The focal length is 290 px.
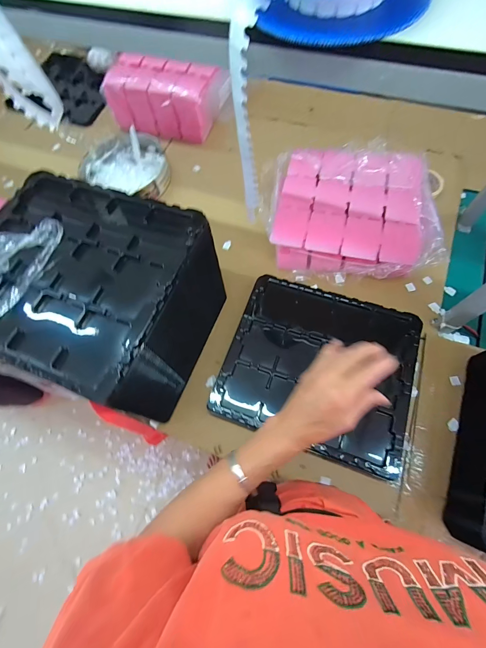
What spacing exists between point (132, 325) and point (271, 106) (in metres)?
0.970

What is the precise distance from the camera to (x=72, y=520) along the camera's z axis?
1.275 meters

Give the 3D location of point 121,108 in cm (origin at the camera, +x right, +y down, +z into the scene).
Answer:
(-39.9, -70.3, 95.2)

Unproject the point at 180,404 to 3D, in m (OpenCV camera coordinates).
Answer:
(-0.137, 0.177, 0.641)

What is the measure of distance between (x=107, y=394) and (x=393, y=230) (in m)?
0.652

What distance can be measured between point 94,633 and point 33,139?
145.9 centimetres

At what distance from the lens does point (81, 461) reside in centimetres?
136.4

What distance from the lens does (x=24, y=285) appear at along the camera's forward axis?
47.0 centimetres

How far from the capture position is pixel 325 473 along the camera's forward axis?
0.571 metres

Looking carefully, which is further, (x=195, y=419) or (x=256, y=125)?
(x=256, y=125)

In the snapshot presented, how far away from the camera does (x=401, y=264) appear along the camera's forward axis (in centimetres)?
64.5

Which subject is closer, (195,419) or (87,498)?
(195,419)

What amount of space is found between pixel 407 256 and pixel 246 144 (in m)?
0.421

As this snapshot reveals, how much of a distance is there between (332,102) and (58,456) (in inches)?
71.80

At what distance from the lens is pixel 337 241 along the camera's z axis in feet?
2.164

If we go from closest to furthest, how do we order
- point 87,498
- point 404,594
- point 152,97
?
point 404,594, point 152,97, point 87,498

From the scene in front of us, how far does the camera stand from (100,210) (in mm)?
520

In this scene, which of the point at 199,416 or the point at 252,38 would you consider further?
the point at 199,416

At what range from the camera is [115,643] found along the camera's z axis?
17.0cm

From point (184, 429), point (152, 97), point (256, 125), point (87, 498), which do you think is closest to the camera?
point (184, 429)

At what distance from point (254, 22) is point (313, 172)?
44.4 cm

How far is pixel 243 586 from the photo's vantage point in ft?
0.618

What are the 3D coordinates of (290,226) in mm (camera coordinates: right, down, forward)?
(109, -226, 676)
